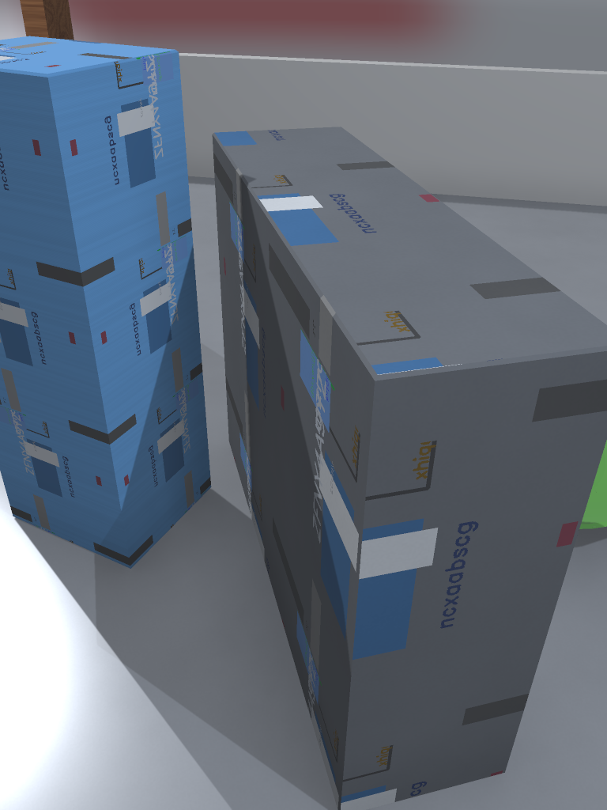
the box near (400, 452) camera range ... 151 millimeters
point (4, 58) vs point (252, 519) closest ... Point (4, 58)
front-most of point (360, 634), point (68, 293) ... Point (360, 634)
far object point (280, 614) vs point (271, 295) ... Point (280, 614)
point (145, 403) z distance from camera ... 294 millimeters
